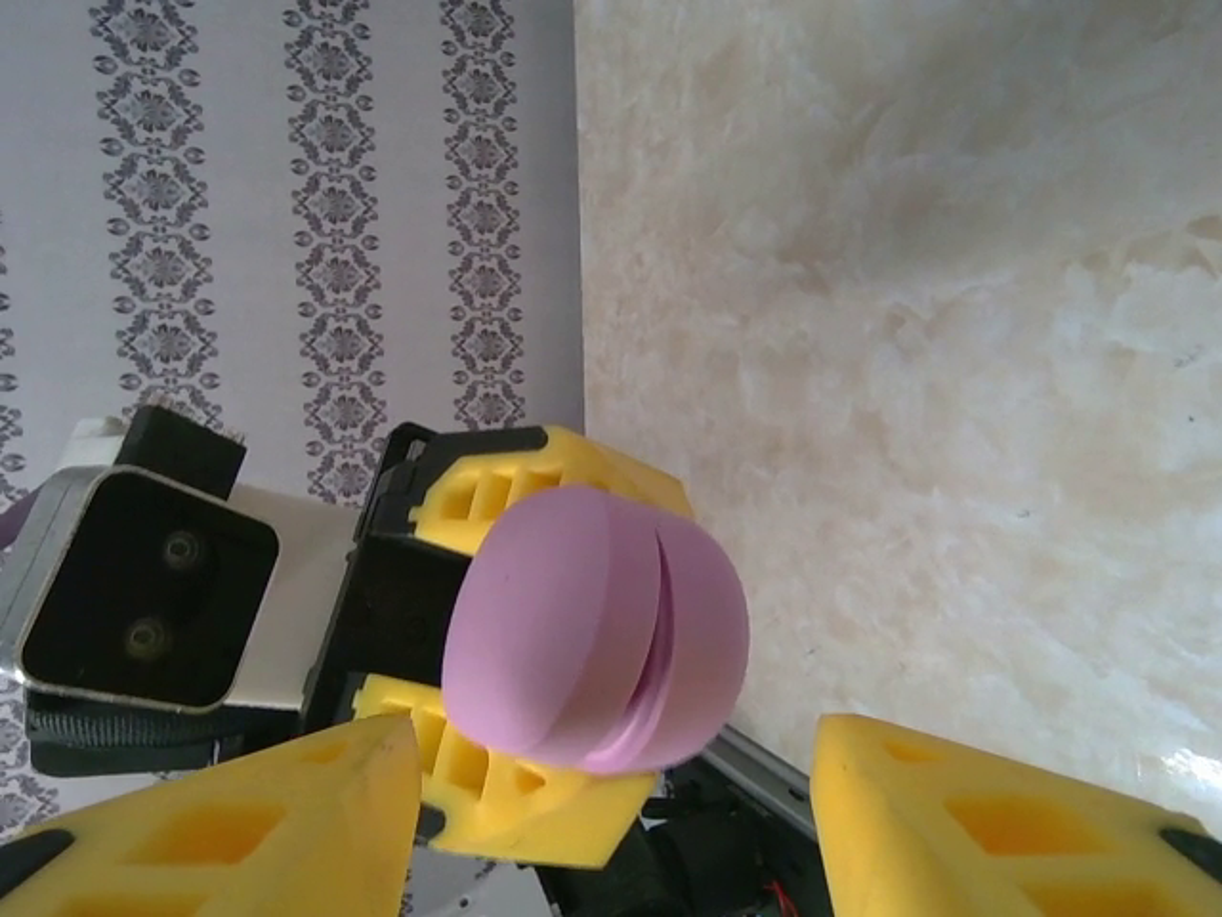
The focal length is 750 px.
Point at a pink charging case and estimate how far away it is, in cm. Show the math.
Position in the image: (596, 640)
Opposite edges: (565, 765), (637, 503)
Apparent span = √((637 − 565)² + (765 − 503)²) = 272 px
Actual span ≈ 3.7 cm
Distance from the camera = focal length × actual span ÷ apparent span = 750 × 3.7 ÷ 272 = 10.2 cm
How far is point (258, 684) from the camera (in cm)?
16.9
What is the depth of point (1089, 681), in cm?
29.1
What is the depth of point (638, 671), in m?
0.096
